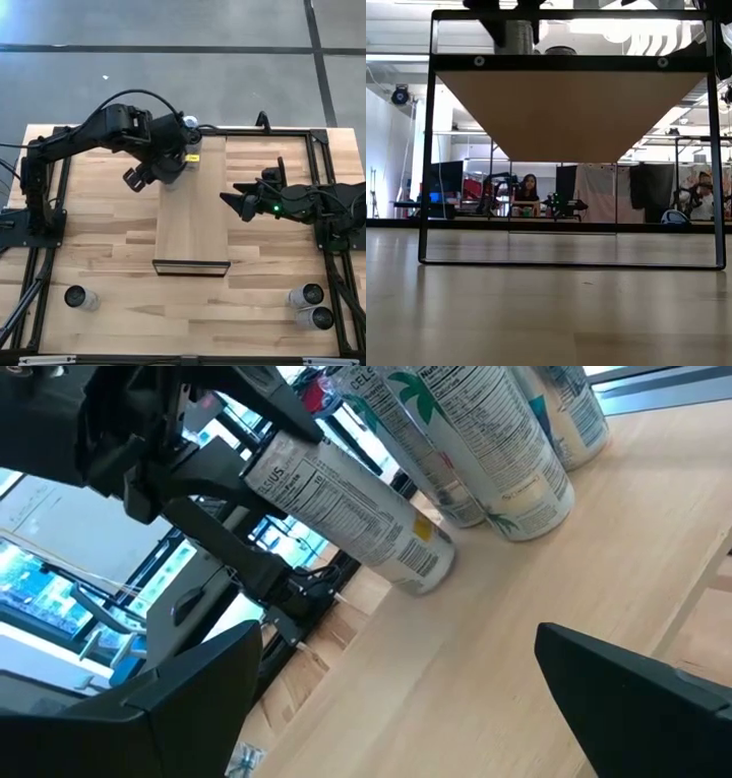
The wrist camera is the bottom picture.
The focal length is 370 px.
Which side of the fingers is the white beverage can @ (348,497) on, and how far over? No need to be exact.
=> Left by 3 centimetres.
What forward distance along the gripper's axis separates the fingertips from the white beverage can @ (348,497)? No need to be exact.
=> Roughly 13 centimetres.
